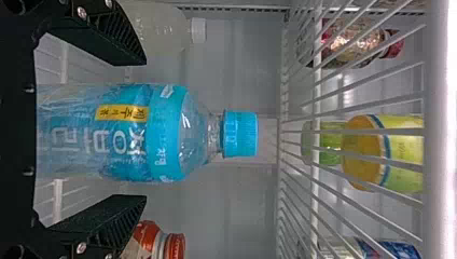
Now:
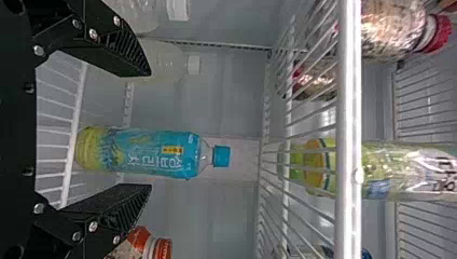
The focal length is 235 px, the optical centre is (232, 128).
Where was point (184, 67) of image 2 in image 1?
[187, 34]
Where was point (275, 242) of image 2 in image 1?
[300, 233]
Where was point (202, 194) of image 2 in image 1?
[215, 179]
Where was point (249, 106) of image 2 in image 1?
[264, 79]
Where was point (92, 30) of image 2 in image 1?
moved
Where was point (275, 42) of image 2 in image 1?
[293, 1]
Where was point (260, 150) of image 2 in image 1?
[278, 129]
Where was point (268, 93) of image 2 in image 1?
[286, 63]
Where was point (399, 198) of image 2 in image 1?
out of view
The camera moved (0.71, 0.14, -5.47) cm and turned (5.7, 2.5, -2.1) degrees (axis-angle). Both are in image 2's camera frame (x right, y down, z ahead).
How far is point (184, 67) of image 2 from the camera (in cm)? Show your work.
In image 1: (187, 34)
Lens distortion: small
Corrected for the turn = (187, 34) rotated by (-5.7, -2.5, 2.1) degrees = (181, 58)
Shift in y = 58 − 67 = -9 px, too small to triangulate
Depth by eye ≈ 34.8 cm
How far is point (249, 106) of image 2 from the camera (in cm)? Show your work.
In image 1: (264, 79)
Lens distortion: small
Corrected for the turn = (264, 79) rotated by (-5.7, -2.5, 2.1) degrees = (255, 104)
Shift in x = 255 − 249 = 6 px, too small to triangulate
Depth by eye ≈ 50.2 cm
